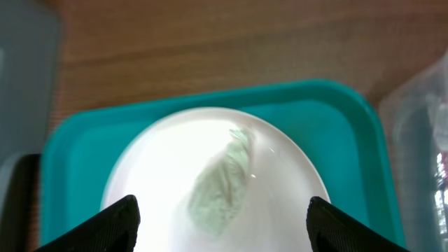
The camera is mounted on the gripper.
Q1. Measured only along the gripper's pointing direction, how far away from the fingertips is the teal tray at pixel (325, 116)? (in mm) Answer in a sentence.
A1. Along where the gripper points, the separation between its tips and the teal tray at pixel (325, 116) is 106 millimeters.

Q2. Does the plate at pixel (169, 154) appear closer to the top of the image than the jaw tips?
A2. Yes.

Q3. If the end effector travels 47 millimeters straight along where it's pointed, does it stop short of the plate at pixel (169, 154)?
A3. yes

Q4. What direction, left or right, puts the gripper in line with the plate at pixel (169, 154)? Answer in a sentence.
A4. To grasp the plate at pixel (169, 154), the jaws have to slide left.

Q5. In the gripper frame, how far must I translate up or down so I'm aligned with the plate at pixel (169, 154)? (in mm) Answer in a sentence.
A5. The gripper's vertical error to the plate at pixel (169, 154), expressed in its own frame, is 37 millimeters down.

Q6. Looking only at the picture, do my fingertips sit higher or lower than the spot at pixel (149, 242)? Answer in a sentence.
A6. The fingertips are higher in the picture.

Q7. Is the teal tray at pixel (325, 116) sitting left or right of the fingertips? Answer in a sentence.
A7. The teal tray at pixel (325, 116) is positioned to the gripper's right.

